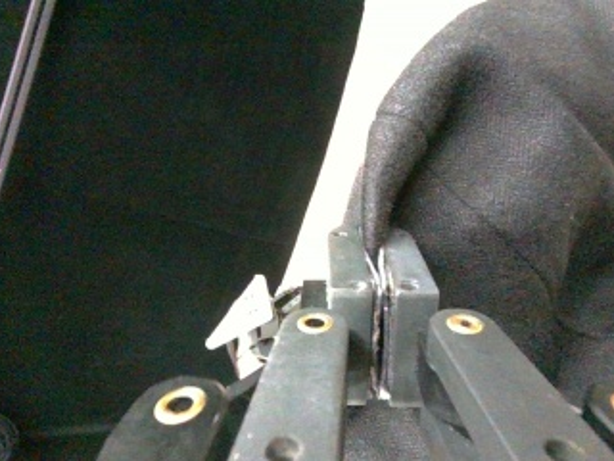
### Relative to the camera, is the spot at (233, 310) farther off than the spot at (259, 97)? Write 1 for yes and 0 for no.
0

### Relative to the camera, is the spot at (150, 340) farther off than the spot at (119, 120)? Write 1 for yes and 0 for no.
1

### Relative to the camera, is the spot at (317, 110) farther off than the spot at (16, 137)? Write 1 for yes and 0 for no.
1

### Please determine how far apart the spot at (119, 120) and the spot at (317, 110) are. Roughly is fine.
around 590 millimeters

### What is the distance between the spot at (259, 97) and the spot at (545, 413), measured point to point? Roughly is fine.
around 1296 millimeters

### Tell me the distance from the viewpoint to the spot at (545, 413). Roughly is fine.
around 52 millimeters

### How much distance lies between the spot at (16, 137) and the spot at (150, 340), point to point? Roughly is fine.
around 692 millimeters

